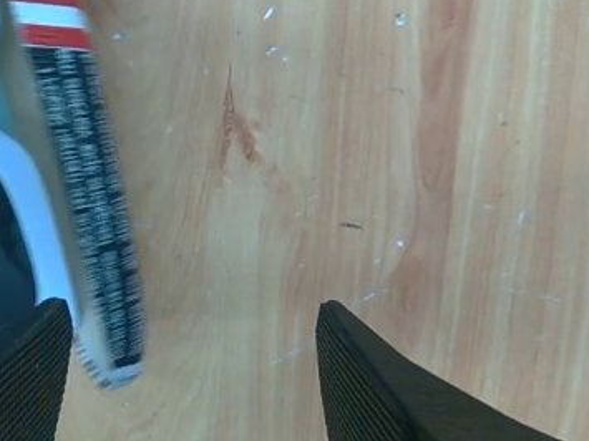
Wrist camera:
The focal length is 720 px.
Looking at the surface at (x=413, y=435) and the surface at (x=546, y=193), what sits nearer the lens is the surface at (x=413, y=435).
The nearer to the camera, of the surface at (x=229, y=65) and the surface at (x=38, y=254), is the surface at (x=38, y=254).
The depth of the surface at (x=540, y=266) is 24.4 centimeters.
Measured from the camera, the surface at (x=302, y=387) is 23.5 centimeters away.
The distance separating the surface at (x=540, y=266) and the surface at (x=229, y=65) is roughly 12.1 centimeters.
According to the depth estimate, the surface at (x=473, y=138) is 23.3 centimeters from the camera.
